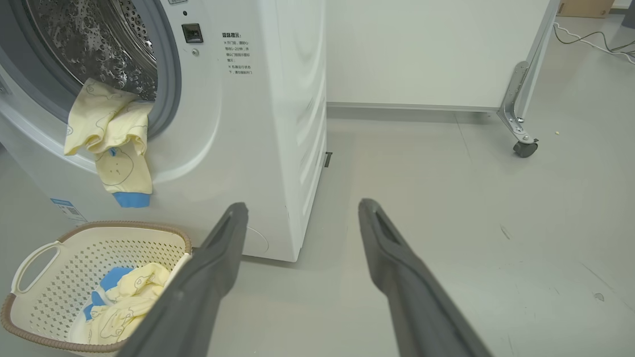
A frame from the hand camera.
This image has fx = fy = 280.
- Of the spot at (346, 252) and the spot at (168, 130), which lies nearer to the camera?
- The spot at (168, 130).
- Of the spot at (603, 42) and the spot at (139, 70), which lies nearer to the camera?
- The spot at (139, 70).
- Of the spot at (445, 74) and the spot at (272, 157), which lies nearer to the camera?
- The spot at (272, 157).
